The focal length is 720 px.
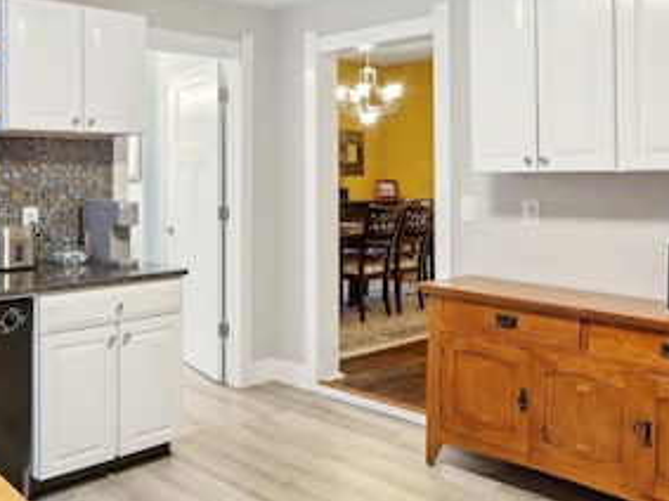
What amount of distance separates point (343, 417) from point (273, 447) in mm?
597

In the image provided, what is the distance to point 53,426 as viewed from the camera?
2.88 metres

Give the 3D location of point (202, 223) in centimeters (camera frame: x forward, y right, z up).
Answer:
(458, -86, 18)

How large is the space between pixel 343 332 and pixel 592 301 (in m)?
2.99

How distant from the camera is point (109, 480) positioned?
311 cm

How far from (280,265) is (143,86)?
1.62 metres

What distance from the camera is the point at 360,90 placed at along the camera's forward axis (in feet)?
23.7

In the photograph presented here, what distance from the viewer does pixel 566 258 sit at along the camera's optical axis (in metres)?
3.46

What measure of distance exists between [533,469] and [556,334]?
610mm

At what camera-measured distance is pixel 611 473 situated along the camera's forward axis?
2970 millimetres

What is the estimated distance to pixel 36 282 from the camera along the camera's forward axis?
285 cm

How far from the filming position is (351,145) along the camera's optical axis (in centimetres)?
875

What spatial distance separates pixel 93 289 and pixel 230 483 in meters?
1.01

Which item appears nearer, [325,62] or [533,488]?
[533,488]

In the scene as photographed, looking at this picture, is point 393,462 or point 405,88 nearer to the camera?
point 393,462

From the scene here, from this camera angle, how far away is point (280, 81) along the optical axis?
4.56 m

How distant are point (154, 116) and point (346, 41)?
1530mm

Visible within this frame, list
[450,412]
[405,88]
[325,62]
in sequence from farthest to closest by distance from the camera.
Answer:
1. [405,88]
2. [325,62]
3. [450,412]

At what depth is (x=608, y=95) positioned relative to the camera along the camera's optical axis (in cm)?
299

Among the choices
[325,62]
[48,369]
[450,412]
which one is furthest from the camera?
[325,62]

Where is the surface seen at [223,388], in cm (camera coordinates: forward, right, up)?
(451, -70, -84)

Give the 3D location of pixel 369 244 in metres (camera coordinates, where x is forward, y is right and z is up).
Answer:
(6.62, 0.27, 0.07)
